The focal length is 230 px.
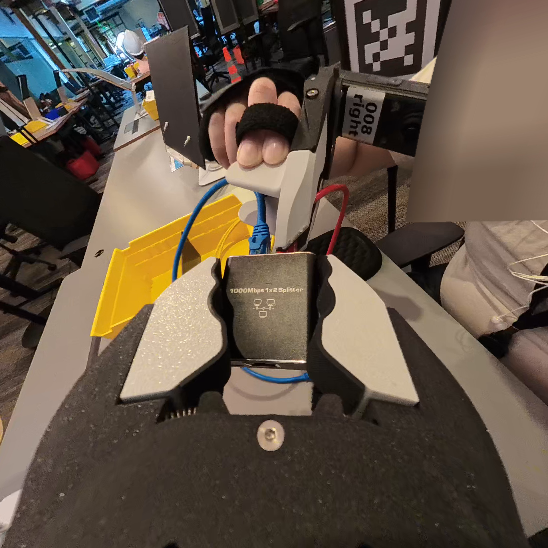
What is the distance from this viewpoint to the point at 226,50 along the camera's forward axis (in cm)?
259.7

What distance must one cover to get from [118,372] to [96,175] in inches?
194.39

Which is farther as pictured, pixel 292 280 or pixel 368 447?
pixel 292 280

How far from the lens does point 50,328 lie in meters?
0.564

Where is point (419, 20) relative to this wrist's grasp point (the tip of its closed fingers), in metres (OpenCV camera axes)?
(0.302, -0.516, 0.331)

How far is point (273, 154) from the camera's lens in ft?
0.454

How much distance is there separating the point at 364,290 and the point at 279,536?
0.268ft

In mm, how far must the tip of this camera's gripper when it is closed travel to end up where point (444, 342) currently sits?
283

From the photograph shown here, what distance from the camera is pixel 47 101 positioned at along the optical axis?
161.86 inches

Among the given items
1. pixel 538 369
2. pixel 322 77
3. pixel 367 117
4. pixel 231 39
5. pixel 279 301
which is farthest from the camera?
pixel 231 39

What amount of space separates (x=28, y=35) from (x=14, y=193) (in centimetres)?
669.9

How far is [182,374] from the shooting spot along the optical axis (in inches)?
2.54

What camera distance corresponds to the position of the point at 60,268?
2.235m

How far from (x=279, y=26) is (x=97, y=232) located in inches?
92.17

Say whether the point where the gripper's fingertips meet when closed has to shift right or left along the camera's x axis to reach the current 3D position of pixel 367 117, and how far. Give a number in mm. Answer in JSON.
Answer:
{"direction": "right", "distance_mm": 78}

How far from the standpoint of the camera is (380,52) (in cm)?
55.2

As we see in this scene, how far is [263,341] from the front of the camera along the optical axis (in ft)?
0.351

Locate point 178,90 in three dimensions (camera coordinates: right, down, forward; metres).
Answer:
(-0.262, -0.504, 0.632)

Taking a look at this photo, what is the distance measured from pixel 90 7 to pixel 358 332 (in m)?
7.961

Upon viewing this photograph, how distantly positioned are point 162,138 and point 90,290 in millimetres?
1158

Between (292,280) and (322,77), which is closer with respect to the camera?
(292,280)

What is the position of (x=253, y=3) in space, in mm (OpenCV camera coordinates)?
(-117, -1513, 1286)

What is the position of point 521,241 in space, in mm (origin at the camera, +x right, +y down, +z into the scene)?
(283, -37, 262)

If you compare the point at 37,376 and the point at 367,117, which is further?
the point at 37,376

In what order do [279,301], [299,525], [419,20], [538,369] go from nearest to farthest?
1. [299,525]
2. [279,301]
3. [538,369]
4. [419,20]

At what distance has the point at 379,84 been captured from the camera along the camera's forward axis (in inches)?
6.78

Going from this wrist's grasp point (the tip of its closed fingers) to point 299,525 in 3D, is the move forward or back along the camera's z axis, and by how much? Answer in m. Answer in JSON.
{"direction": "back", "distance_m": 0.106}
